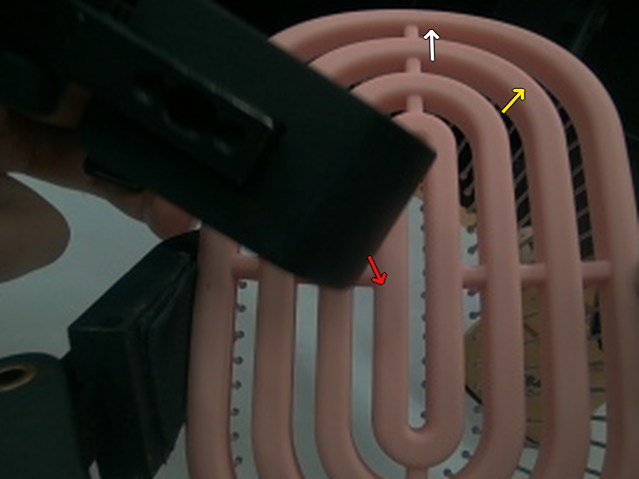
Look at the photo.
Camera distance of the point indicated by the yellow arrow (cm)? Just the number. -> 8.4
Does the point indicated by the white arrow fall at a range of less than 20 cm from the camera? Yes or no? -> yes
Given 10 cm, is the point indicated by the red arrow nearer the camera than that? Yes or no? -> yes
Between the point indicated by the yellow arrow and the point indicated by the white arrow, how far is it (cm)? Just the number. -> 2.4
